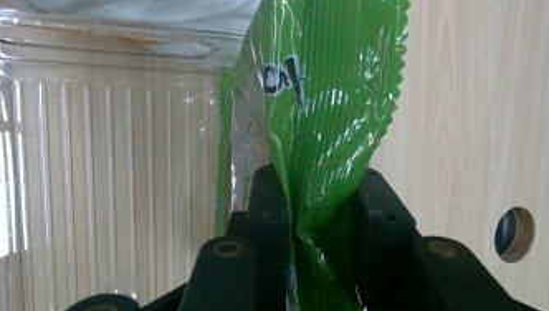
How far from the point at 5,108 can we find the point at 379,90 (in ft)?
0.604

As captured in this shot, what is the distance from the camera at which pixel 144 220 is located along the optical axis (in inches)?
7.96

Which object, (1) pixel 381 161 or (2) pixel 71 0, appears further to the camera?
(1) pixel 381 161

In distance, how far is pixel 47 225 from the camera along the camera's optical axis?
187 mm

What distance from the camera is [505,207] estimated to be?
0.963 ft

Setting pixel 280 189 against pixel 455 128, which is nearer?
pixel 280 189

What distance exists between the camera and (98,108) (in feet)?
0.630

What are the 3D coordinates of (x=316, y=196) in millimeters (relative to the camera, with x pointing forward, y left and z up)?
(84, -10, -10)

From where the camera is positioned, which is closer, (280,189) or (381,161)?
(280,189)

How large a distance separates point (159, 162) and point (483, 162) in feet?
0.805

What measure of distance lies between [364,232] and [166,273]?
161mm

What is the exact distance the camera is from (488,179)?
285mm

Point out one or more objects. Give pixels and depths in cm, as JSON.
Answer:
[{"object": "crinkled green packet", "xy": [329, 78], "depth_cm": 8.0}, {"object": "bin", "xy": [57, 177], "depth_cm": 18.7}]

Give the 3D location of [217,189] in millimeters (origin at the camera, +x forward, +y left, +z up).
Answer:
(203, 32, -19)

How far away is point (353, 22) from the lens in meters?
0.078

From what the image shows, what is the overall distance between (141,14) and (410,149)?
20.1cm

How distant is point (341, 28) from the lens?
0.257ft

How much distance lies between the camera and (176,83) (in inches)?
8.03
